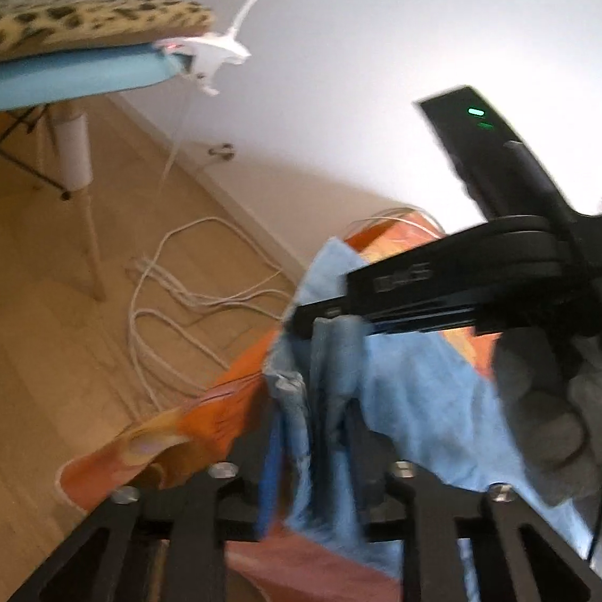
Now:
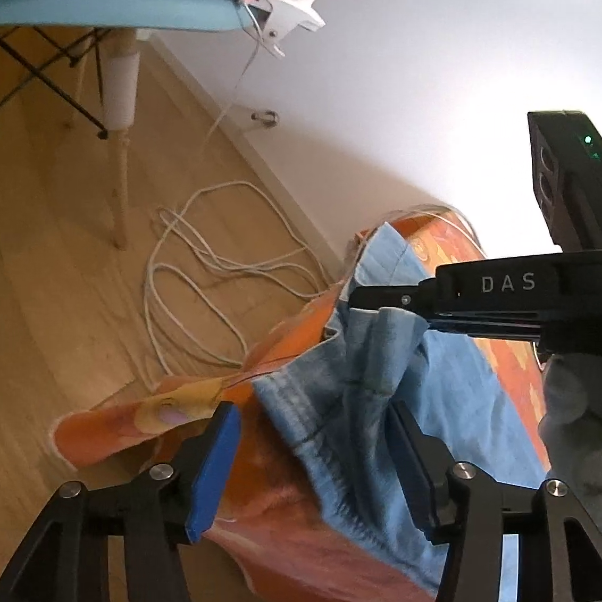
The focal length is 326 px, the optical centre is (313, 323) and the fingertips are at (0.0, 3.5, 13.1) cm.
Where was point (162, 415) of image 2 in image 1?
[135, 447]
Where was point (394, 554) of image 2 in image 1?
[361, 552]
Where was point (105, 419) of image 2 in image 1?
[96, 459]
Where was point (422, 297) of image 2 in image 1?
[345, 306]
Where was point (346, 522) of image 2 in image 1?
[307, 525]
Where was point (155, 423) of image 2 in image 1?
[132, 455]
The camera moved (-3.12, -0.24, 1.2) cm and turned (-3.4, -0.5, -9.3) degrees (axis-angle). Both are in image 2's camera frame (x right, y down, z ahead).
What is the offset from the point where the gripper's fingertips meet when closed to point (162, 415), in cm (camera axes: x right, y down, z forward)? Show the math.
Match in image 1: (135, 447)
Lens distortion: too large to triangulate
Depth by eye ≈ 15.2 cm
Right of the camera ≈ -7.9 cm
Down from the camera ≈ 4.8 cm
From the fingertips = (right, down, depth) − fingertips = (-7.9, 4.8, 15.2) − (0.0, 3.5, 13.1) = (-7.9, 1.3, 2.1) cm
Would the fingertips close on that exact spot? no
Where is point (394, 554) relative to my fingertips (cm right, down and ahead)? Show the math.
Match in image 1: (361, 552)
Lens distortion: too large to triangulate
Depth by eye ≈ 12.1 cm
Right of the camera ≈ 3.8 cm
Down from the camera ≈ 10.9 cm
From the fingertips = (right, down, depth) − fingertips = (3.8, 10.9, 12.1) − (0.0, 3.5, 13.1) = (3.8, 7.4, -1.0) cm
Would the fingertips close on that exact spot? no
